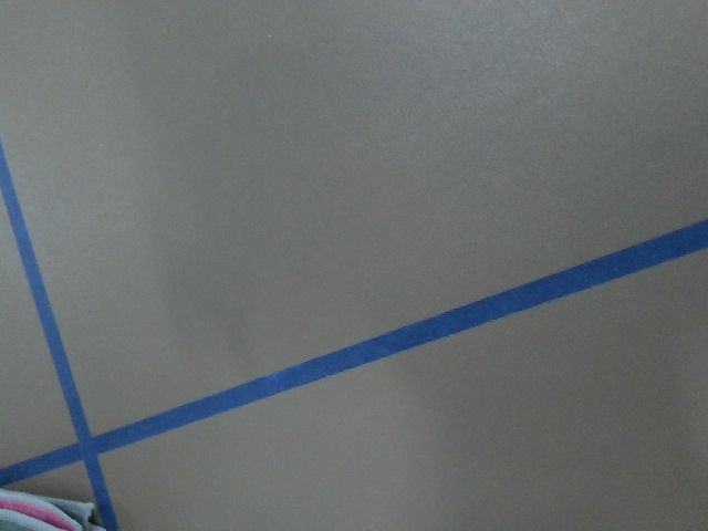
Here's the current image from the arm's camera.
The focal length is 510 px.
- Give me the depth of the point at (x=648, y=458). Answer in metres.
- 0.200m.
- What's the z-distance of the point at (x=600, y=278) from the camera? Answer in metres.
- 0.205m.
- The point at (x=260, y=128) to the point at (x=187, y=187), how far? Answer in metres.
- 0.050m.
